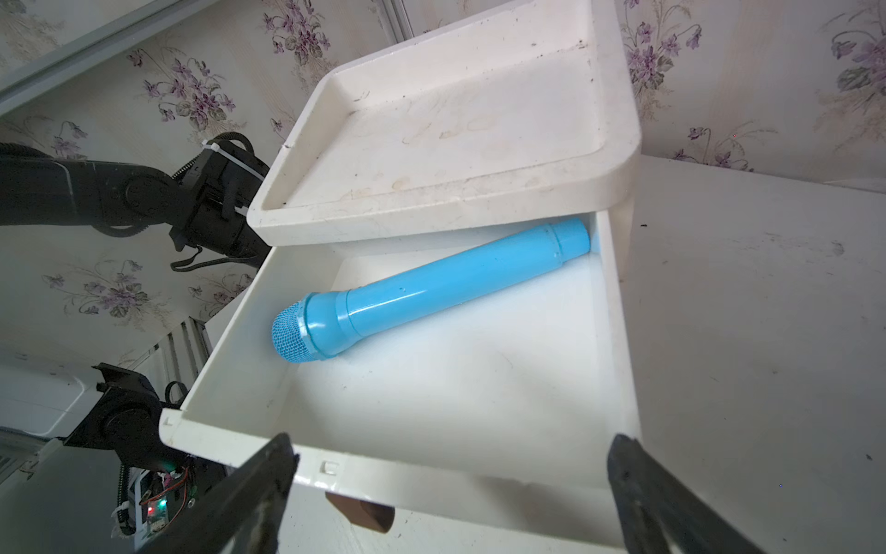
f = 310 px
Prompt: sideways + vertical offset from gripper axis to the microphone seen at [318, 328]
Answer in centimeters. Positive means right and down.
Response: [-9.1, 4.1]

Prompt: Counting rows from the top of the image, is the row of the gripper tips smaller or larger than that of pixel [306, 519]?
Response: smaller

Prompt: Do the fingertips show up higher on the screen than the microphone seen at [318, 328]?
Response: no

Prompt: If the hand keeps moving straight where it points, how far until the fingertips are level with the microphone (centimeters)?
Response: 11.7

